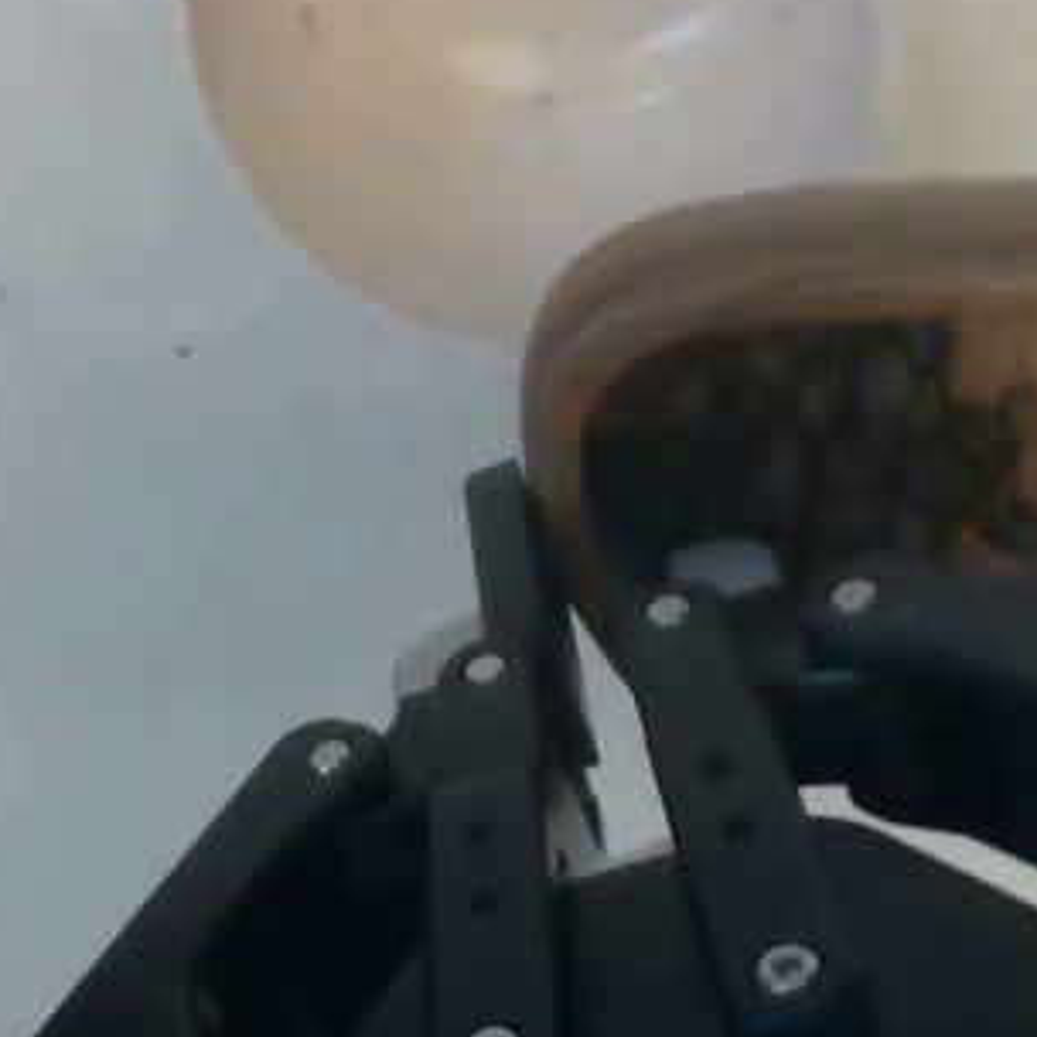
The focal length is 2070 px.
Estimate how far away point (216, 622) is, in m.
0.542
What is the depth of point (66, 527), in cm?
53.1
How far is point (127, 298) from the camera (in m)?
0.472
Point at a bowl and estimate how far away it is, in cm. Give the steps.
Location: (530, 131)
Endpoints: (233, 162), (857, 162)
Apparent size = 857 − 233 = 624 px
Actual size ≈ 11.8 cm
Depth = focal length × actual size ÷ apparent size = 2070 × 11.8 ÷ 624 = 39.1 cm
